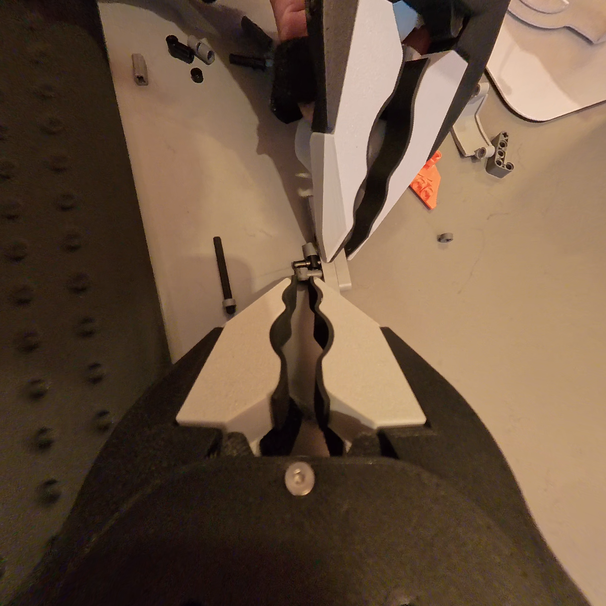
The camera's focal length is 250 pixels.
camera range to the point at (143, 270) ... 0.139 m
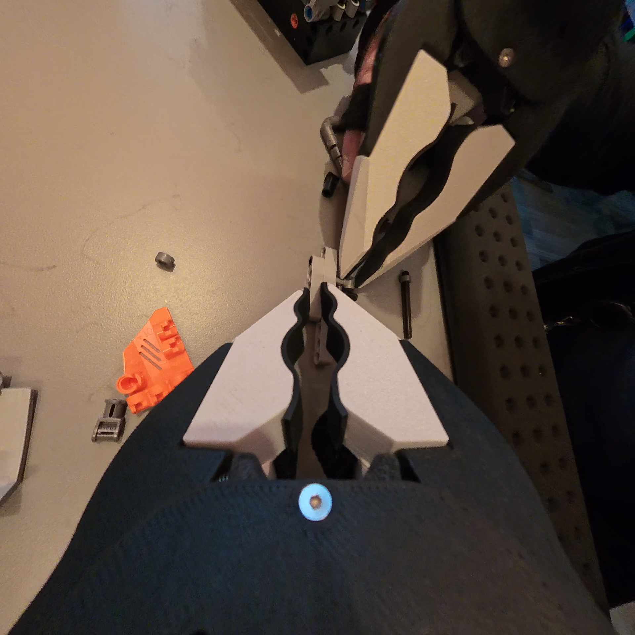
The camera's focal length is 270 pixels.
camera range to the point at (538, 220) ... 2.277 m
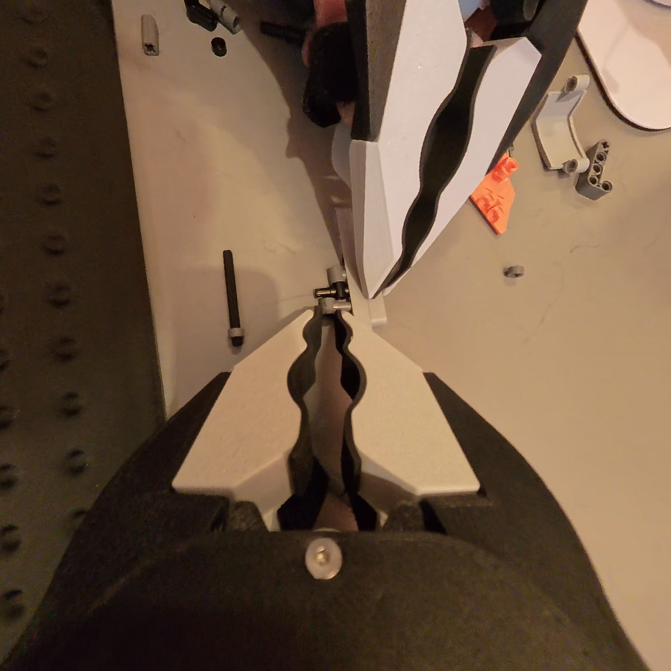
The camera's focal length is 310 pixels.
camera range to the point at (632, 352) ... 0.176 m
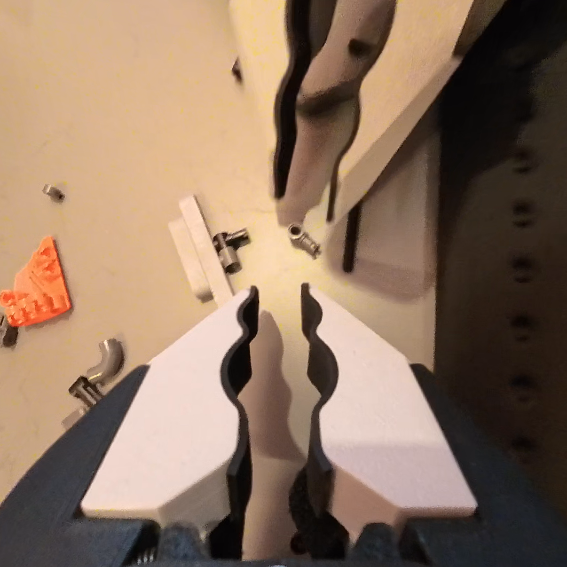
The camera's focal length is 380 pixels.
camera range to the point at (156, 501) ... 0.059 m
